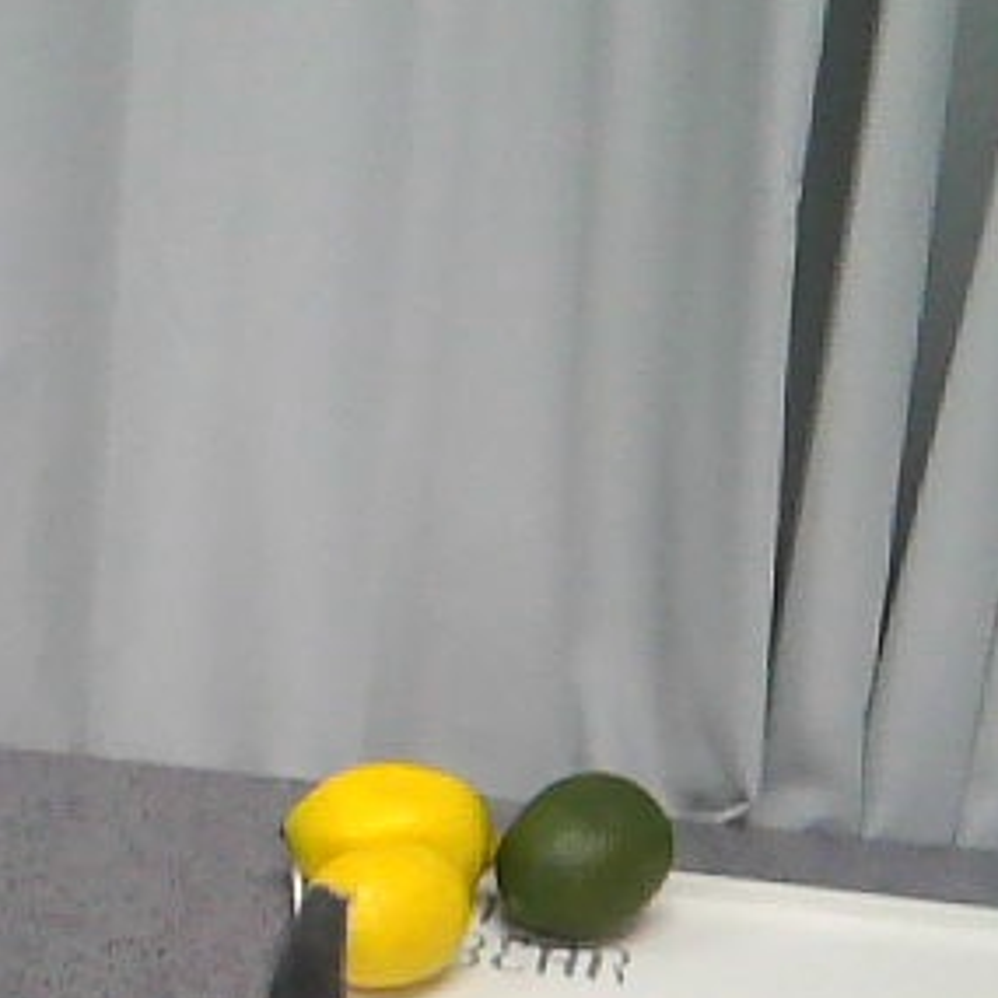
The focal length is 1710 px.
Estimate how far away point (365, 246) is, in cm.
75.9
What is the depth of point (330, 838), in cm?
70.4
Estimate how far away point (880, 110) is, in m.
0.739
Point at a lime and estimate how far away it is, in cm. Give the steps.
Location: (590, 849)
Endpoints: (516, 926), (647, 794)
Span in the image = sqrt((647 - 516)^2 + (926 - 794)^2) = 186 px
Actual span ≈ 7.8 cm
Depth = focal length * actual span / span in the image = 1710 * 7.8 / 186 = 71.7 cm
